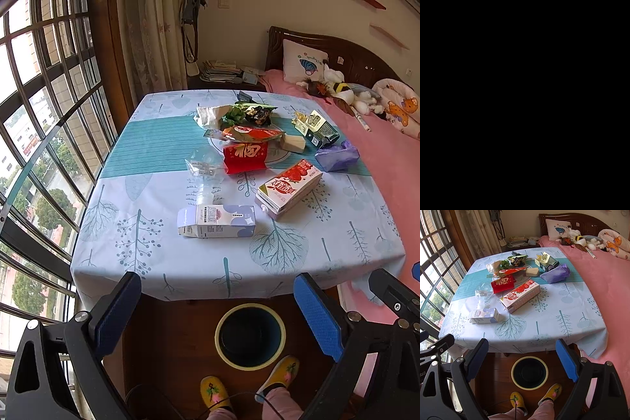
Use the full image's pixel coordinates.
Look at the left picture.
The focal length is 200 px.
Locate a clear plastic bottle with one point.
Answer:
(204, 174)

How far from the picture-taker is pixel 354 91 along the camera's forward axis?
3.428 ft

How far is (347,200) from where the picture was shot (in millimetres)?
350

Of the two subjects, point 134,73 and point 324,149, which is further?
point 134,73

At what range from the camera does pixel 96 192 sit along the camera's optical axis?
368 millimetres

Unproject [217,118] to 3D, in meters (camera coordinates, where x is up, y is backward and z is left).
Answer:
(0.209, -0.424, -0.015)

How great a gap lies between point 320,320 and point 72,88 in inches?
34.78

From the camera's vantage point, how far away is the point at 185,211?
298 millimetres

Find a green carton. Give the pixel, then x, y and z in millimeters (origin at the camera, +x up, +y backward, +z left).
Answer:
[315,127], at (217, -434, -271)

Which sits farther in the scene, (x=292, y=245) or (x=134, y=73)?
(x=134, y=73)

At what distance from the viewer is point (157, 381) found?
0.625m

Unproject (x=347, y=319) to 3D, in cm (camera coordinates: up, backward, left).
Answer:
(-4.7, -6.1, -5.9)

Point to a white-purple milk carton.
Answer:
(217, 221)

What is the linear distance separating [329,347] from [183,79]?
135.4 centimetres

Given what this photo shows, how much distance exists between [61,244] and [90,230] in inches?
14.24

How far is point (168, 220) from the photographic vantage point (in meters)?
0.325

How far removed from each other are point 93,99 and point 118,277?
0.804 metres

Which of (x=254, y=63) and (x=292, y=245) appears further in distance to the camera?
(x=254, y=63)

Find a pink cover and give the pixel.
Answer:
[419,194]

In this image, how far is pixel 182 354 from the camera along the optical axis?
0.710 metres

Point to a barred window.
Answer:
(15, 161)

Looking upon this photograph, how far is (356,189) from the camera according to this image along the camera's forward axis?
1.210 feet

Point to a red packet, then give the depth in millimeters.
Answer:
[246, 157], 377 millimeters
